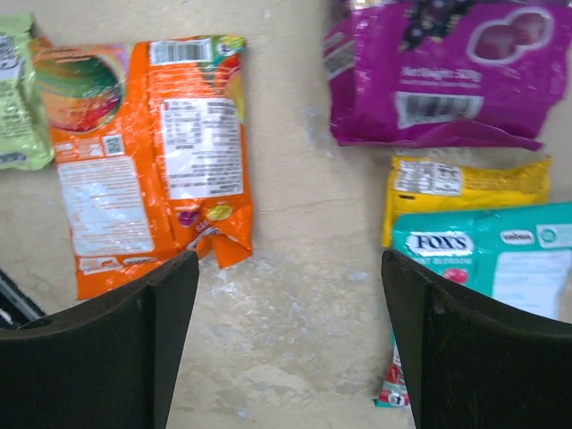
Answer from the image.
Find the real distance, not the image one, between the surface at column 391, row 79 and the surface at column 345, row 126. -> Roughly 3.6cm in a straight line.
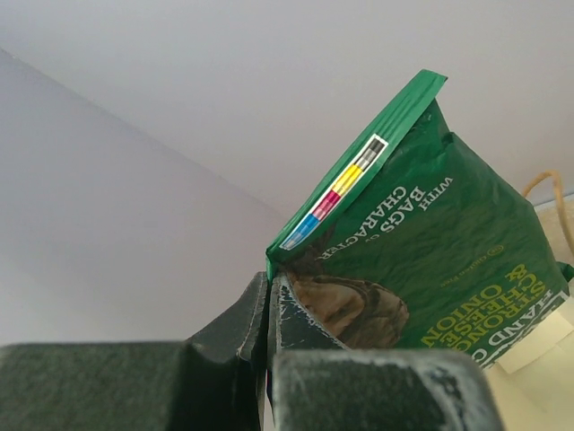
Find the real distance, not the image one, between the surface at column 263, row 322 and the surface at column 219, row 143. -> Roughly 43.7cm in a straight line.
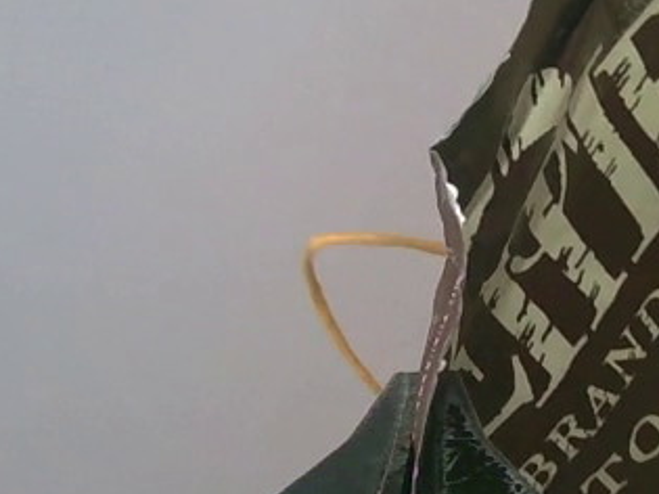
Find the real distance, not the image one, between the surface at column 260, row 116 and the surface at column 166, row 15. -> Roughly 7.5cm in a straight line.
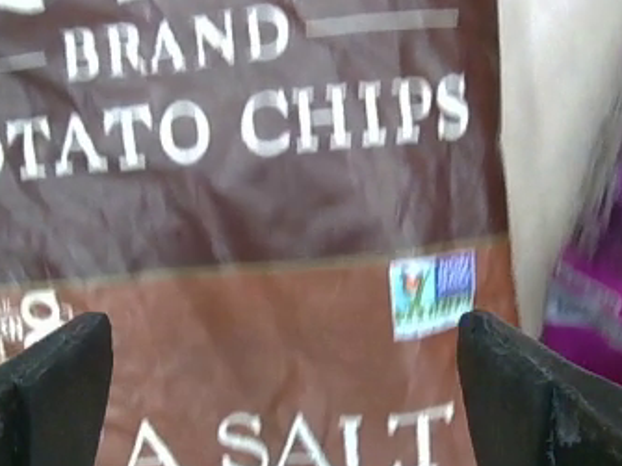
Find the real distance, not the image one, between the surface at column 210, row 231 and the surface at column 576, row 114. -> Roughly 11.2cm in a straight line.
